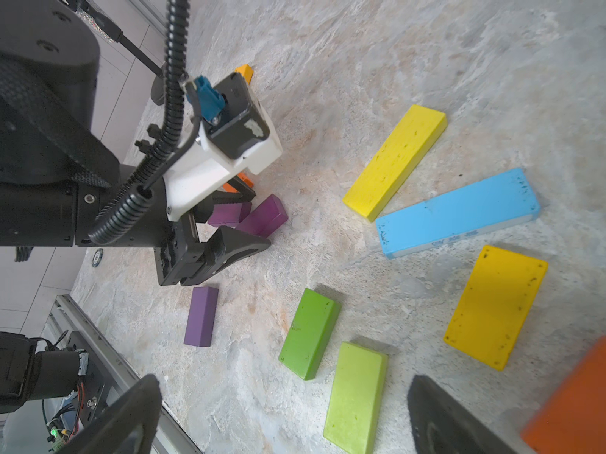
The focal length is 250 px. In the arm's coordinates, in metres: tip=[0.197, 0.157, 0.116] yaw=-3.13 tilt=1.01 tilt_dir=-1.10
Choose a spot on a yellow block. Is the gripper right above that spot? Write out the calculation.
Yellow block: at (413, 137)
Spot straight below the gripper: (371, 374)
Offset right in the image ≈ 0.053 m
Offset up in the image ≈ 0.154 m
Image right, in the arm's axes = (cos(yaw), sin(yaw)) = (cos(-3.13), sin(-3.13)) = (-1.000, -0.012)
Image up, in the arm's axes = (-sin(yaw), cos(yaw)) = (0.012, -1.000)
Move = offset right × image right + offset up × image up = 0.053 × (-1.000, -0.012) + 0.154 × (0.012, -1.000) = (-0.051, -0.155) m
Target = tip + move = (0.197, 0.157) + (-0.051, -0.155) = (0.146, 0.002) m
Distance to move = √((-0.051)² + (-0.155)²) = 0.163 m
Lined up (within 0.02 m)? 0.163 ≥ 0.02, so no
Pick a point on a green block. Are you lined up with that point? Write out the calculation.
Green block: at (316, 314)
Spot straight below the gripper: (371, 374)
Offset right in the image ≈ -0.039 m
Offset up in the image ≈ 0.038 m
Image right, in the arm's axes = (cos(yaw), sin(yaw)) = (cos(-3.13), sin(-3.13)) = (-1.000, -0.012)
Image up, in the arm's axes = (-sin(yaw), cos(yaw)) = (0.012, -1.000)
Move = offset right × image right + offset up × image up = -0.039 × (-1.000, -0.012) + 0.038 × (0.012, -1.000) = (0.039, -0.038) m
Target = tip + move = (0.197, 0.157) + (0.039, -0.038) = (0.236, 0.119) m
Distance to move = √(0.039² + (-0.038)²) = 0.054 m
Lined up (within 0.02 m)? 0.054 ≥ 0.02, so no
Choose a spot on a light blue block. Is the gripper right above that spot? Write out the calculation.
Light blue block: at (496, 204)
Spot straight below the gripper: (371, 374)
Offset right in the image ≈ 0.088 m
Offset up in the image ≈ 0.090 m
Image right, in the arm's axes = (cos(yaw), sin(yaw)) = (cos(-3.13), sin(-3.13)) = (-1.000, -0.012)
Image up, in the arm's axes = (-sin(yaw), cos(yaw)) = (0.012, -1.000)
Move = offset right × image right + offset up × image up = 0.088 × (-1.000, -0.012) + 0.090 × (0.012, -1.000) = (-0.087, -0.091) m
Target = tip + move = (0.197, 0.157) + (-0.087, -0.091) = (0.110, 0.066) m
Distance to move = √((-0.087)² + (-0.091)²) = 0.126 m
Lined up (within 0.02 m)? 0.126 ≥ 0.02, so no
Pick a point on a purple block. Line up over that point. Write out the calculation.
Purple block: at (200, 320)
Spot straight below the gripper: (371, 374)
Offset right in the image ≈ -0.182 m
Offset up in the image ≈ 0.042 m
Image right, in the arm's axes = (cos(yaw), sin(yaw)) = (cos(-3.13), sin(-3.13)) = (-1.000, -0.012)
Image up, in the arm's axes = (-sin(yaw), cos(yaw)) = (0.012, -1.000)
Move = offset right × image right + offset up × image up = -0.182 × (-1.000, -0.012) + 0.042 × (0.012, -1.000) = (0.183, -0.040) m
Target = tip + move = (0.197, 0.157) + (0.183, -0.040) = (0.380, 0.117) m
Distance to move = √(0.183² + (-0.040)²) = 0.187 m
Lined up before moving (within 0.02 m)? 0.187 ≥ 0.02, so no
